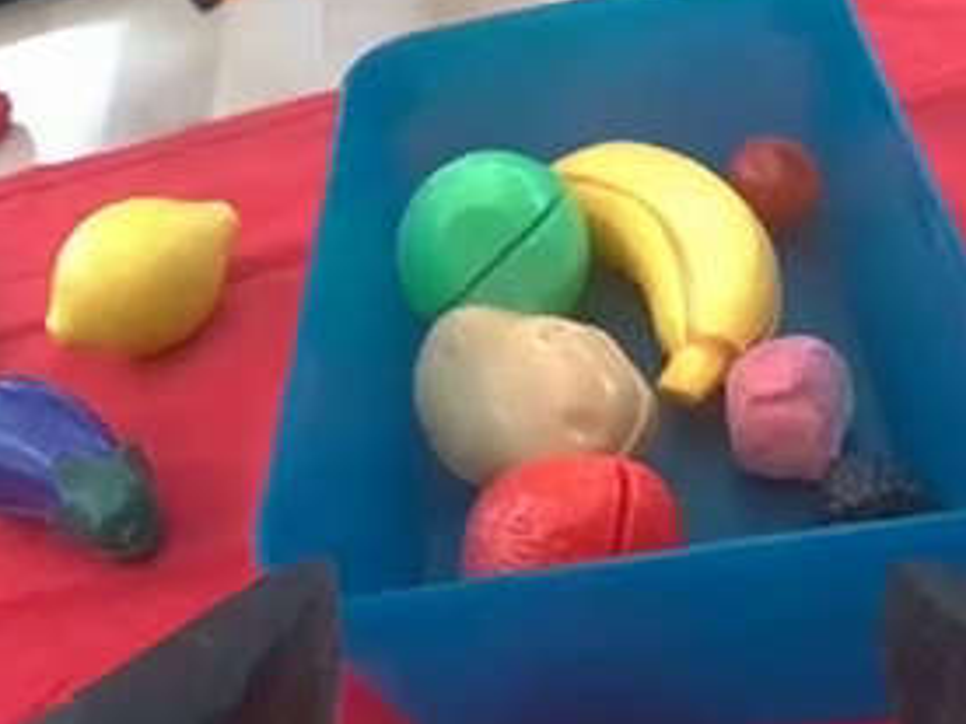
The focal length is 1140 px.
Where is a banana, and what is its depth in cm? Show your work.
Location: (680, 239)
Edges: (634, 279), (757, 220)
Apparent size = sqrt((757 - 634)^2 + (279 - 220)^2) = 136 px
True size ≈ 3.3 cm
Depth = focal length * true size / apparent size = 1140 * 3.3 / 136 = 27.7 cm
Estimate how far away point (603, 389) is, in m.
0.242
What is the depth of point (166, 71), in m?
0.475
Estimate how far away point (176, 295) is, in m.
0.324
